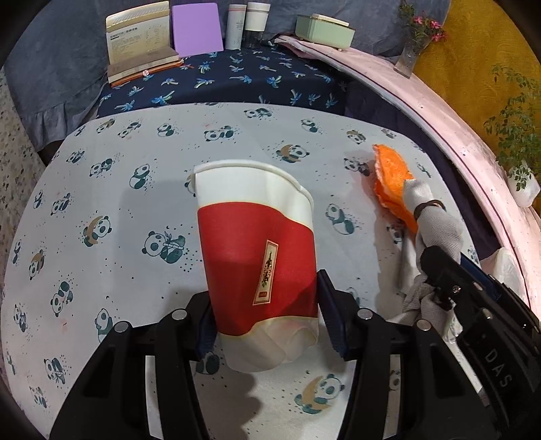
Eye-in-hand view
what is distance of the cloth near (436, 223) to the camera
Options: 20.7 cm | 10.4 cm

10.4 cm

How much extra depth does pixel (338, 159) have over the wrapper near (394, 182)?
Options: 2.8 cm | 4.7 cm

4.7 cm

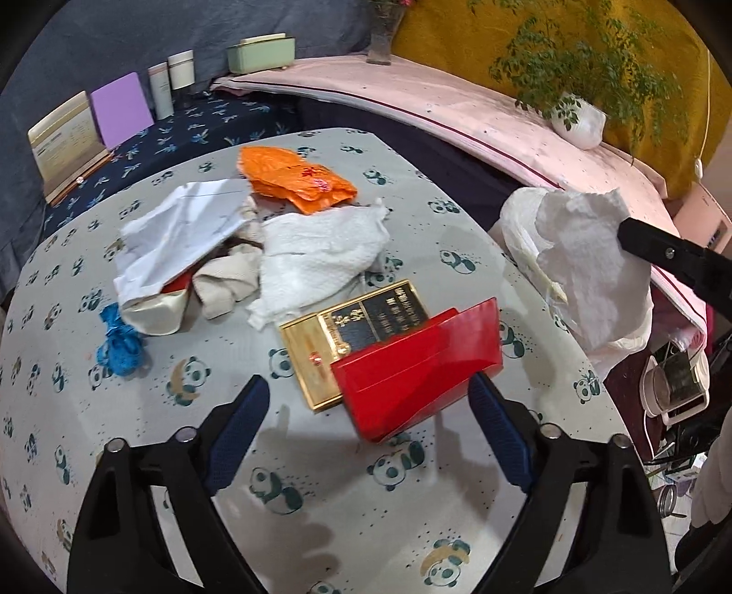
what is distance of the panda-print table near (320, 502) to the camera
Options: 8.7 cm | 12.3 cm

12.3 cm

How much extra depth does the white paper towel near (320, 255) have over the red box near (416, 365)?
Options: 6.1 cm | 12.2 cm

6.1 cm

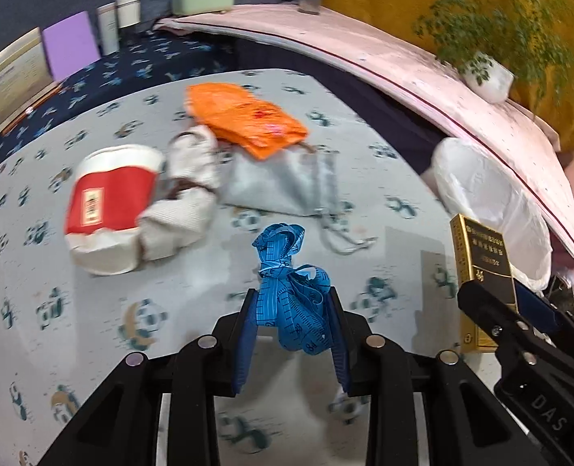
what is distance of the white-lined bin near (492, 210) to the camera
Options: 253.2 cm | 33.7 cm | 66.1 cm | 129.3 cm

33.7 cm

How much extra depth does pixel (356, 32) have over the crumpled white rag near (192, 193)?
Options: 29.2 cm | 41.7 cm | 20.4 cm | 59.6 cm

41.7 cm

